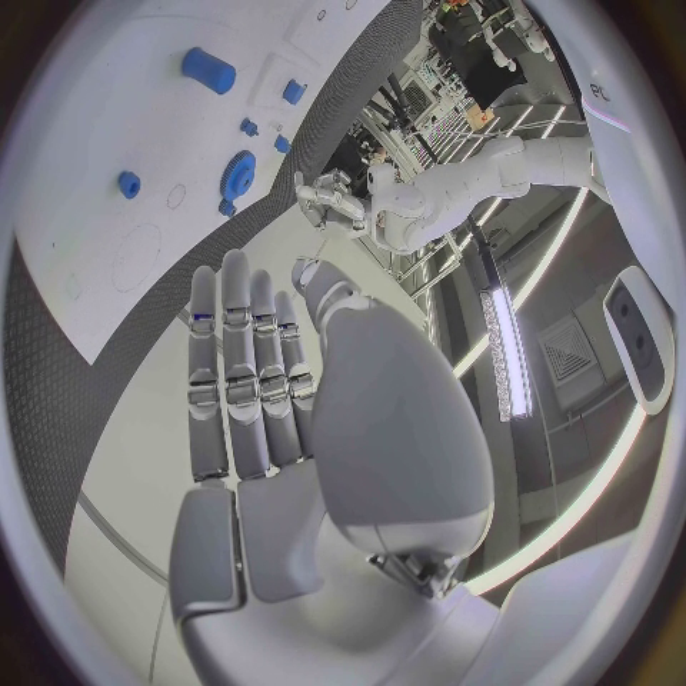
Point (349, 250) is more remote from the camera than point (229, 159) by 4.2 ft.
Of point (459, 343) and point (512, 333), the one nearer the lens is point (512, 333).
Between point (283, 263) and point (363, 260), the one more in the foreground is point (283, 263).
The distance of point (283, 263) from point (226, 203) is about 3.4 ft.
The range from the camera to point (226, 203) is 0.7 ft.
